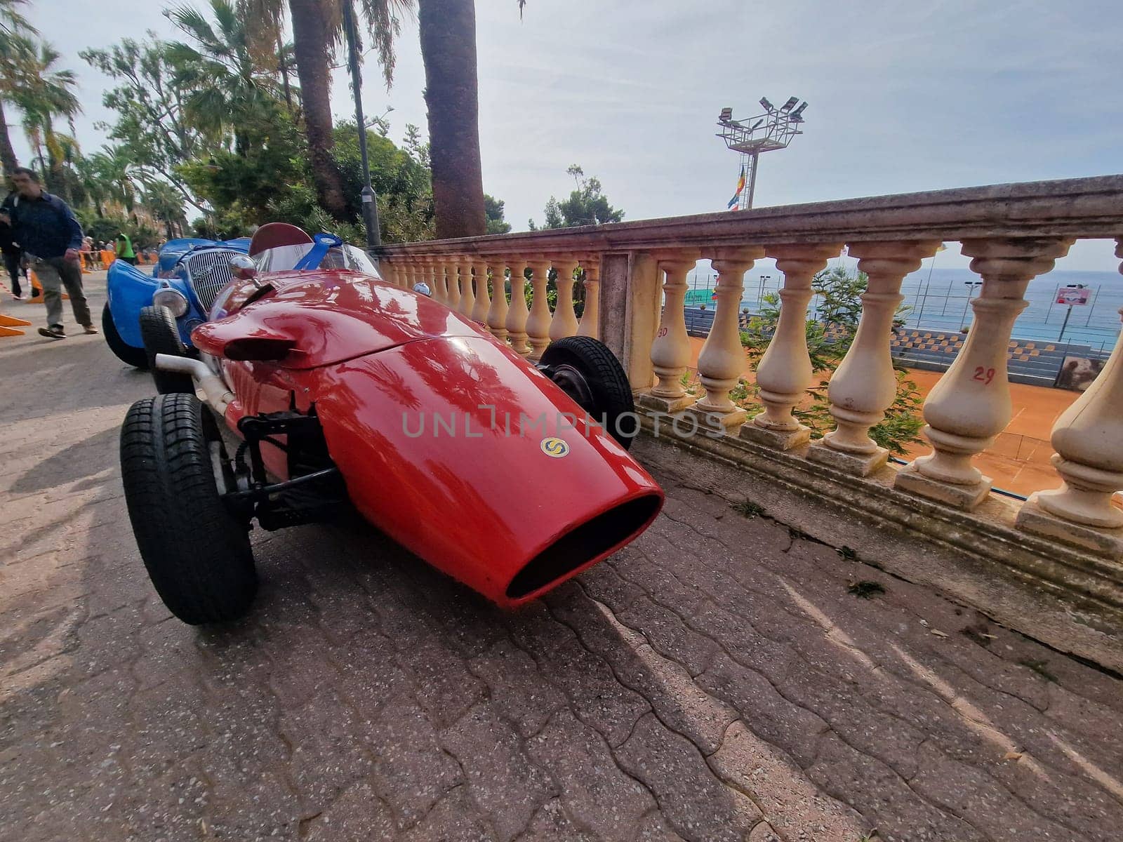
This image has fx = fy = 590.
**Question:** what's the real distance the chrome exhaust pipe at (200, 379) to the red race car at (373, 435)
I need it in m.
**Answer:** 1.085

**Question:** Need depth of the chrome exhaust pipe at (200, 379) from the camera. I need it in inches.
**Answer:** 83.8

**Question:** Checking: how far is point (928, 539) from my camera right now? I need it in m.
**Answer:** 1.760

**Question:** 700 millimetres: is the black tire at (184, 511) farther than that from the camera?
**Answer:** yes

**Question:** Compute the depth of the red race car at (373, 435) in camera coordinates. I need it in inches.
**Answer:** 57.6

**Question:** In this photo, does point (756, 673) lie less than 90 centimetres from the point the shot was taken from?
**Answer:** no

